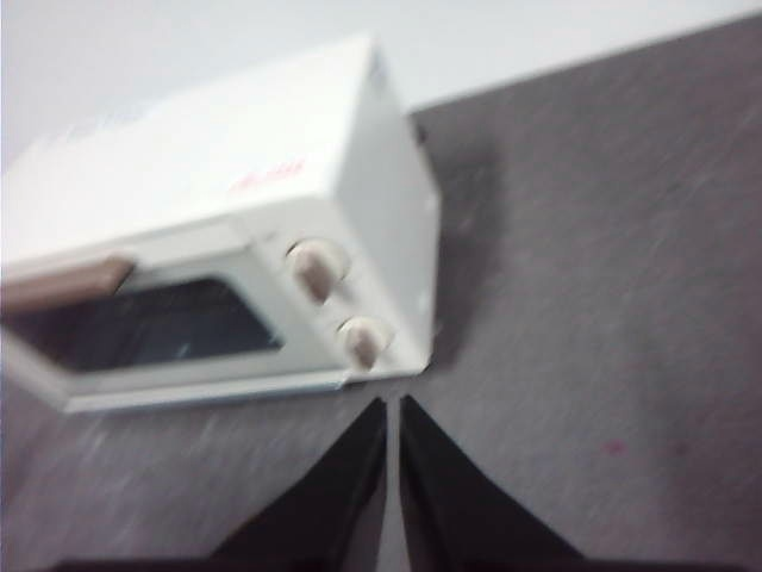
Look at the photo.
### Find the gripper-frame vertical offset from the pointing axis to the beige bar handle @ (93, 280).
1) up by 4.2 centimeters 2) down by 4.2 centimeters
2

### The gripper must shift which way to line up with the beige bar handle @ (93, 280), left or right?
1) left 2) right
1

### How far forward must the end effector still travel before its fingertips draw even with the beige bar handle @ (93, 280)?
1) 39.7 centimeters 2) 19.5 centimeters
2

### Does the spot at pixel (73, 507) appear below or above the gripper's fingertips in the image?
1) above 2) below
2

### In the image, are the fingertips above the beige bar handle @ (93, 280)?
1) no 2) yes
1

